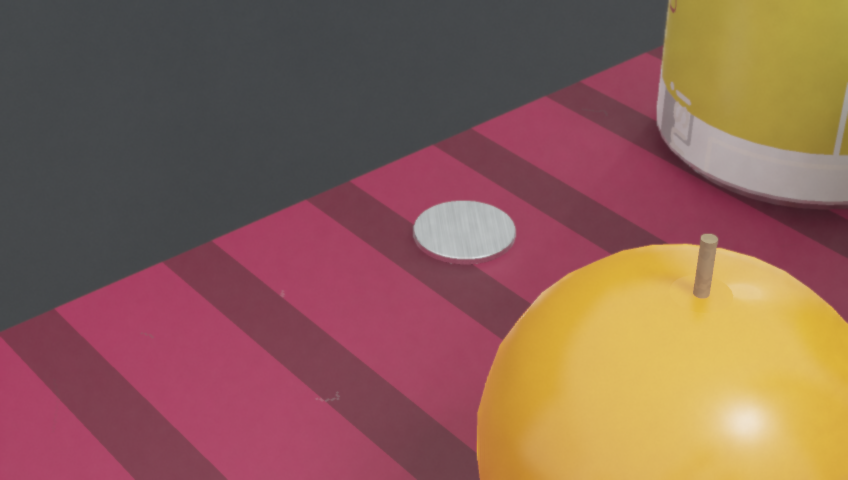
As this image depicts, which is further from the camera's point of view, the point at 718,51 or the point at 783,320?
the point at 718,51

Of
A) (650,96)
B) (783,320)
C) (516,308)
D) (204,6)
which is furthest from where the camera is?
(204,6)

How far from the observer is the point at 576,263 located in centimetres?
32.3

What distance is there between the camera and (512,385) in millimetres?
216

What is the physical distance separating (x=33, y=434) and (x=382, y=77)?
449mm

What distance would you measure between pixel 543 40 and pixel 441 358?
1.644ft

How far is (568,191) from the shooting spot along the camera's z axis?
0.348 metres

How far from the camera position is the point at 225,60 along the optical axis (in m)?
0.633

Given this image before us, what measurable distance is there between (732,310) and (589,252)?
0.118m

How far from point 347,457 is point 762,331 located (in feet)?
0.313

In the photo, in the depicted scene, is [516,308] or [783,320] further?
[516,308]

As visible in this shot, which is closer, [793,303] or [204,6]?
[793,303]

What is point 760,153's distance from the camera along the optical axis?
33.3 cm

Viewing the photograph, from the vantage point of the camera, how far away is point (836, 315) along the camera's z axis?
0.220 m

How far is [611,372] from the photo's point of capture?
0.668ft

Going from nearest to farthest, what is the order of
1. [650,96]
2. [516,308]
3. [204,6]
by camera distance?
[516,308] → [650,96] → [204,6]

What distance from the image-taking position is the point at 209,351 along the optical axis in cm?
29.6

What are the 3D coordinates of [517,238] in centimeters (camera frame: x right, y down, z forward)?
(2.2, 0.0, 33.1)

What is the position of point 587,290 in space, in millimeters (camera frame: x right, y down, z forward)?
(26, 8, 218)

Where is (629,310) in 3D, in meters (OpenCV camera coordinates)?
(0.031, 0.011, 0.210)

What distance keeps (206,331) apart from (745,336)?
5.32 inches

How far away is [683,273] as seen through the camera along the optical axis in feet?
0.709

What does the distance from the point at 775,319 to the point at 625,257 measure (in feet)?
0.091
